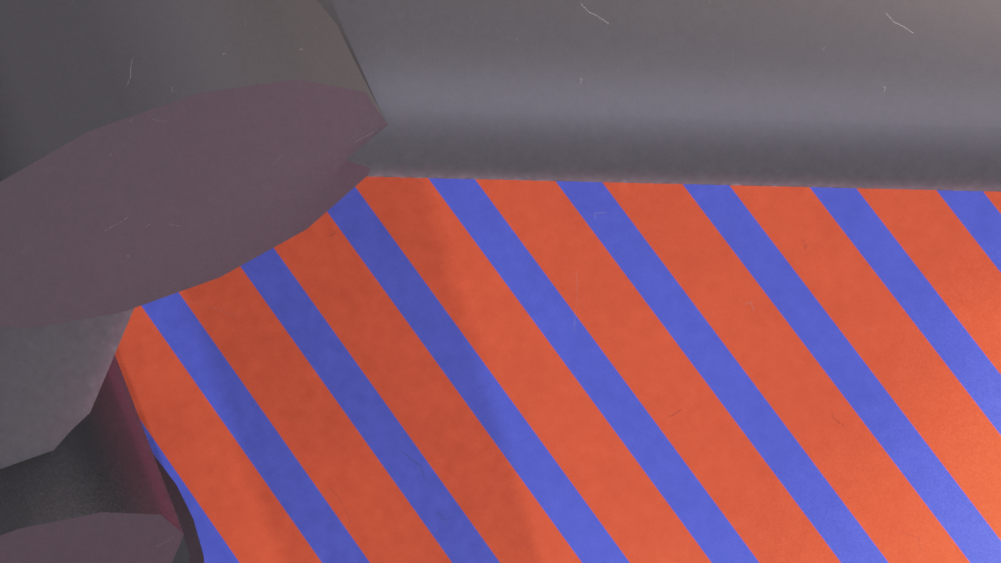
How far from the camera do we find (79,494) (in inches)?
37.80

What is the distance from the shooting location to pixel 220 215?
82.4 cm

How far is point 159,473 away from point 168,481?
0.533 feet

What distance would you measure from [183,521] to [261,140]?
37.5cm

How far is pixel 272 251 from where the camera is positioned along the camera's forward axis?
122.5cm

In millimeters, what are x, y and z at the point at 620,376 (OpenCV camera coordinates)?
(36, 28, 1214)

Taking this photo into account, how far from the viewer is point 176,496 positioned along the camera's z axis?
116.2cm

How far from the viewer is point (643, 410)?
1.210 metres

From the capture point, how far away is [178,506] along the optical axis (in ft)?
3.807

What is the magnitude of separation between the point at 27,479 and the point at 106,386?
0.041m

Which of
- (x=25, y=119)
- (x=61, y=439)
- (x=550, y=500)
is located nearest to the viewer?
(x=25, y=119)

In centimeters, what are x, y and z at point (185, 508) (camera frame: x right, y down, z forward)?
(-8.9, 6.4, 116.2)

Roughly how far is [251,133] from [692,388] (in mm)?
437

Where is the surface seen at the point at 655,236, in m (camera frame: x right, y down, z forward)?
(0.046, -0.014, 1.231)

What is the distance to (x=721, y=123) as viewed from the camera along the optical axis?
826 mm

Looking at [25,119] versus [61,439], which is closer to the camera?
[25,119]

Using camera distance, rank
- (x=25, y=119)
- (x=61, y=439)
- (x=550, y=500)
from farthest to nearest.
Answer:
(x=550, y=500) → (x=61, y=439) → (x=25, y=119)

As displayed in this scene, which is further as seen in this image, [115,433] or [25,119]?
[115,433]

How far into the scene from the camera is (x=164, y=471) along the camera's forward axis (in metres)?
1.166

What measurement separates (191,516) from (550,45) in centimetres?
38.2

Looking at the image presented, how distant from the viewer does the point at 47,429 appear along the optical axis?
0.947 m

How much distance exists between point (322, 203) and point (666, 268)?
15.64 inches
